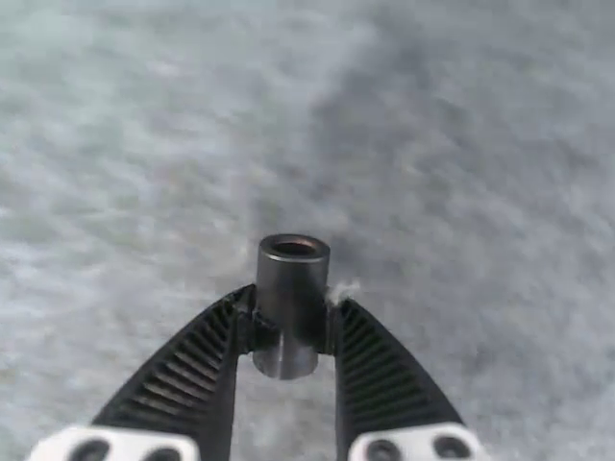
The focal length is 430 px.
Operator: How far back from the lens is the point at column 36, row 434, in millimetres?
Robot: about 149 millimetres
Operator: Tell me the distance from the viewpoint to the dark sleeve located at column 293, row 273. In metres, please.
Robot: about 0.105 metres
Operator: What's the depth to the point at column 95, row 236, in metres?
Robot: about 0.127 metres
